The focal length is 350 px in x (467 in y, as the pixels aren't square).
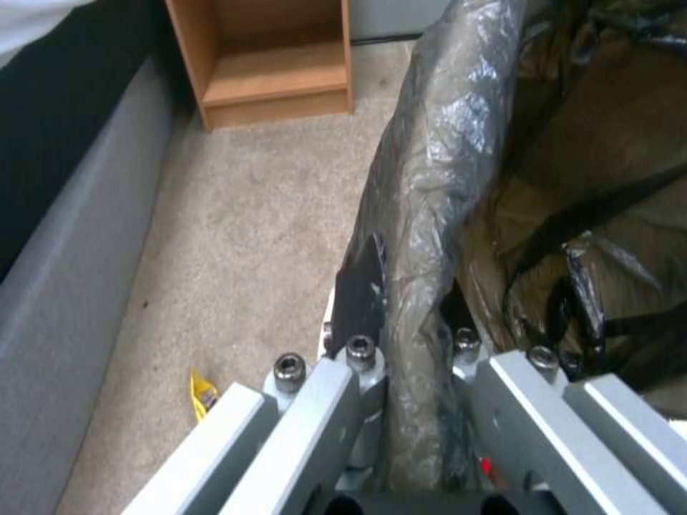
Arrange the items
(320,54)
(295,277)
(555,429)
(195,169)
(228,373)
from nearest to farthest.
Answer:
(555,429) < (228,373) < (295,277) < (195,169) < (320,54)

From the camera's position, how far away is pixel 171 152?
0.87 metres

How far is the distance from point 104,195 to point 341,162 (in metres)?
0.47

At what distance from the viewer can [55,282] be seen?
47.4cm

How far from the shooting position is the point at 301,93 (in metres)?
0.88

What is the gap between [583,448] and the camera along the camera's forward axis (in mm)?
65

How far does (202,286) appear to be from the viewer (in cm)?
64.7

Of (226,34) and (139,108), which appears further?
(226,34)

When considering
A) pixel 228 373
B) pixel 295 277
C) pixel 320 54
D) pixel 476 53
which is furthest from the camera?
pixel 320 54

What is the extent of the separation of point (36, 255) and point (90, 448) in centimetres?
22.6

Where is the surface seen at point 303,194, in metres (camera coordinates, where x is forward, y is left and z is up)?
(0.758, 0.083, 0.106)

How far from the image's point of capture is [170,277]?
2.185 ft

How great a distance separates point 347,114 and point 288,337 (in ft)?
1.70

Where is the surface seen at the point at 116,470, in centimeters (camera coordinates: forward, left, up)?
(49.9, 32.3, -22.7)

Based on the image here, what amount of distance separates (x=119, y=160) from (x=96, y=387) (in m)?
0.30

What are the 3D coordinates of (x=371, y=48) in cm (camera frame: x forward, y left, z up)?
(108.6, -9.3, 49.2)

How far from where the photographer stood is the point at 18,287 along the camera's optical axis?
43.2 cm

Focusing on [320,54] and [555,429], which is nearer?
[555,429]

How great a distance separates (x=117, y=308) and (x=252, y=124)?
1.547ft

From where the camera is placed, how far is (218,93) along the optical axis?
87.7 cm

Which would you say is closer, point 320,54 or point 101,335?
point 101,335

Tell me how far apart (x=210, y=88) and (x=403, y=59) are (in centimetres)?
55.2

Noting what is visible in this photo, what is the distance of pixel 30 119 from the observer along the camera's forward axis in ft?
1.49
